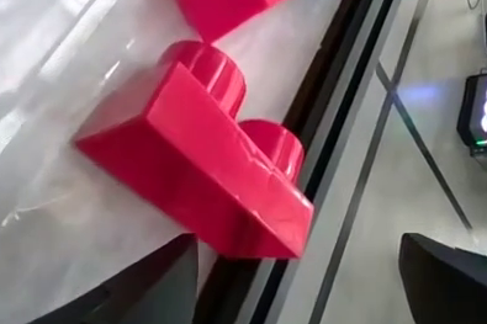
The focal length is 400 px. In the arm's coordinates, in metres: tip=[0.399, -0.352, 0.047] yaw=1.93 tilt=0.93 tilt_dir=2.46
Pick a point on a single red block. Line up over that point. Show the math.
Single red block: pixel (202, 152)
Where the gripper would land: (228, 247)
Offset right in the picture ≈ -0.022 m
Offset up in the picture ≈ 0.026 m
Picture right, in the arm's axes = (cos(yaw), sin(yaw)) = (cos(1.93), sin(1.93)) = (-0.352, 0.936)
Picture up, in the arm's axes = (-sin(yaw), cos(yaw)) = (-0.936, -0.352)
Move = offset right × picture right + offset up × picture up = -0.022 × (-0.352, 0.936) + 0.026 × (-0.936, -0.352) = (-0.017, -0.030) m
New position = tip + move = (0.399, -0.352) + (-0.017, -0.030) = (0.382, -0.382) m
Length of the move = √((-0.017)² + (-0.030)²) = 0.034 m
Lined up before moving (within 0.02 m)? 0.034 ≥ 0.02, so no
